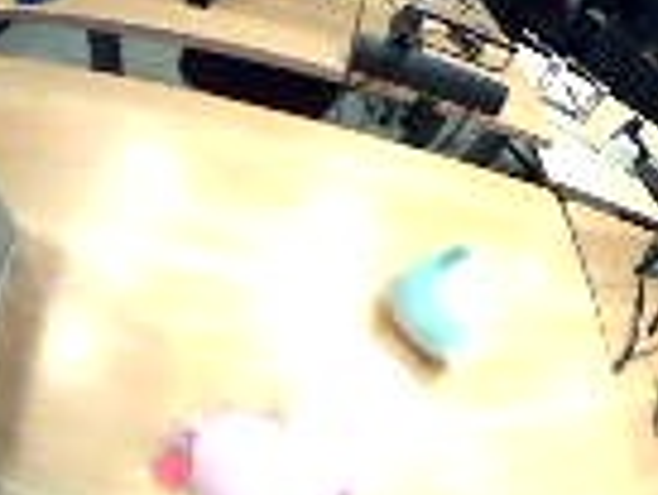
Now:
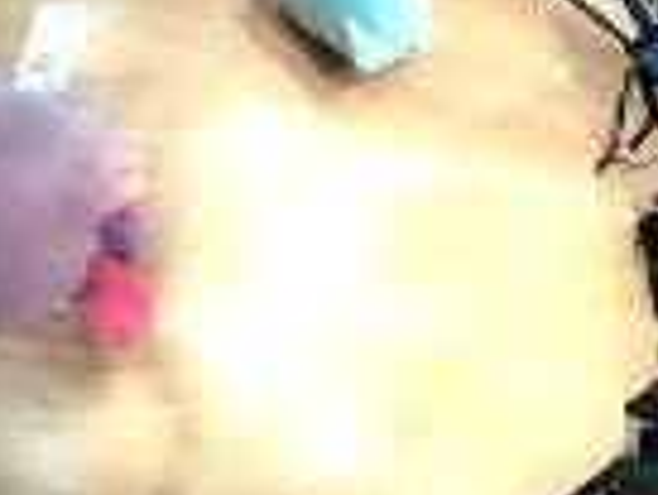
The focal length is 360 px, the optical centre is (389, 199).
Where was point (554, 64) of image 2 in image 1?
[581, 295]
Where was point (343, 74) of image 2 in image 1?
[442, 369]
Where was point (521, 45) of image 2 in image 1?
[554, 290]
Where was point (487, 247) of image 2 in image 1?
[533, 462]
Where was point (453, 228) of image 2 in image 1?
[510, 454]
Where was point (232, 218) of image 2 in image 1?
[381, 470]
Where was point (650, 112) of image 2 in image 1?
out of view
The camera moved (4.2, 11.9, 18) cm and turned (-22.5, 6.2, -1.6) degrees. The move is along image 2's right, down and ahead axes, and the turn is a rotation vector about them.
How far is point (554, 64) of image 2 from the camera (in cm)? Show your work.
In image 1: (581, 295)
Lens distortion: too large to triangulate
Depth ≈ 44.4 cm
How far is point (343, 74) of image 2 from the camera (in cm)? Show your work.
In image 1: (442, 369)
Lens distortion: too large to triangulate
Depth ≈ 27.0 cm
